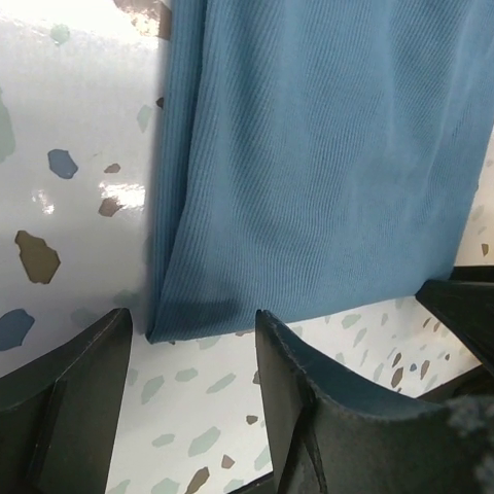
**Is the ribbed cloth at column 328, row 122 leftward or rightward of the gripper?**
right

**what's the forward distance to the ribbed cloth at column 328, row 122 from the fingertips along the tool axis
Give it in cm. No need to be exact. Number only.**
7

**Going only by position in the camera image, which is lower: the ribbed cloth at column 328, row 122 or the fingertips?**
the fingertips

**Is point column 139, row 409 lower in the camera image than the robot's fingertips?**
yes

